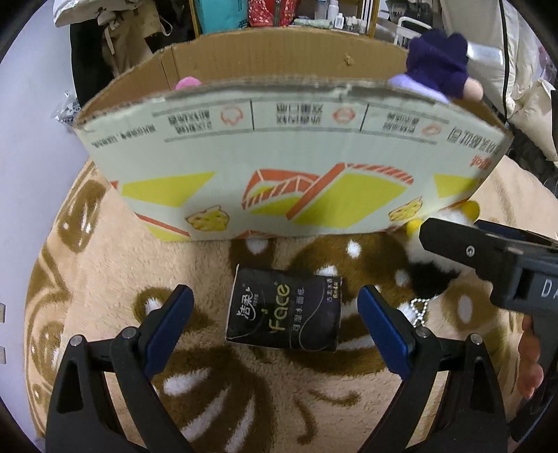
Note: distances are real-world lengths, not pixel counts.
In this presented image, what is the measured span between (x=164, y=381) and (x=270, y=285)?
0.106 metres

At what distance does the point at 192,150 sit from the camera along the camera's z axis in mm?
76

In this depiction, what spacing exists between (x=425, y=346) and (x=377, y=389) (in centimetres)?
8.6

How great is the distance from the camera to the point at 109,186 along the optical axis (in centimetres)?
19.0

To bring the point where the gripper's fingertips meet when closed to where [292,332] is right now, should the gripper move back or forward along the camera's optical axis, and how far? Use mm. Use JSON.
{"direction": "back", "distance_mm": 23}

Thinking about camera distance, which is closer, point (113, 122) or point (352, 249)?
point (113, 122)

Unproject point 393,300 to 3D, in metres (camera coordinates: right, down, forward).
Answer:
(0.085, 0.053, 0.133)

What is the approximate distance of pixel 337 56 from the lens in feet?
0.482

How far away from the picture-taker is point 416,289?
0.435ft

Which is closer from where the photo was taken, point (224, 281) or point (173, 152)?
point (173, 152)

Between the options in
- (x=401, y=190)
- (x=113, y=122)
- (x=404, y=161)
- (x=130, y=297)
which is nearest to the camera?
(x=113, y=122)

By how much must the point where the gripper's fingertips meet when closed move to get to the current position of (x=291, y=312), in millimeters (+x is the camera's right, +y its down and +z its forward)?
(9, 12, -18)

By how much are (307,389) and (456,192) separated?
164 millimetres

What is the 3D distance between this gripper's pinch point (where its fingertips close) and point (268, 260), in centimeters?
2.2

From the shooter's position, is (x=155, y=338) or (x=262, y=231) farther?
(x=262, y=231)

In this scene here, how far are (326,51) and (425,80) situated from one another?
112 mm

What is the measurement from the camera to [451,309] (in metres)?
0.127

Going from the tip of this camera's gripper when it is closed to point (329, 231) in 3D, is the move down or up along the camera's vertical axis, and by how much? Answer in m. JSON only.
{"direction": "up", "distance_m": 0.032}

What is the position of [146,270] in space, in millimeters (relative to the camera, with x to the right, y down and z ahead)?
(-99, 33, 141)

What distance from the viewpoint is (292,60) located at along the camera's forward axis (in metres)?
0.152

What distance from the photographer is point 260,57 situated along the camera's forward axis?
148mm

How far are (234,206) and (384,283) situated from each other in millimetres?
117

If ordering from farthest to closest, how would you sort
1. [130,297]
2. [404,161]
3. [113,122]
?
[130,297], [404,161], [113,122]

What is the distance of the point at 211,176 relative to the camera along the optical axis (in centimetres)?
9.0

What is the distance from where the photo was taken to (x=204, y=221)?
124 millimetres

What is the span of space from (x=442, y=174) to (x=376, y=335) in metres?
0.092

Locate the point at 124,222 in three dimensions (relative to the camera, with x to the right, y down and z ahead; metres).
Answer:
(-0.140, -0.004, 0.164)
